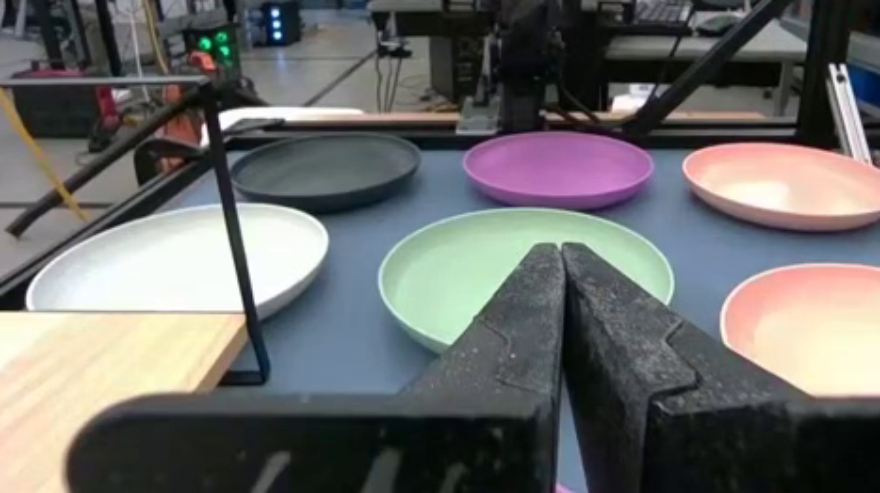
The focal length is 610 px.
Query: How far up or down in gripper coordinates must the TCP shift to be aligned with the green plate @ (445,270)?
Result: Down: 163 millimeters
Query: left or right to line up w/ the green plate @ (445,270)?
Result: Left
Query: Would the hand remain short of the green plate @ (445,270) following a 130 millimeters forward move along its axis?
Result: Yes
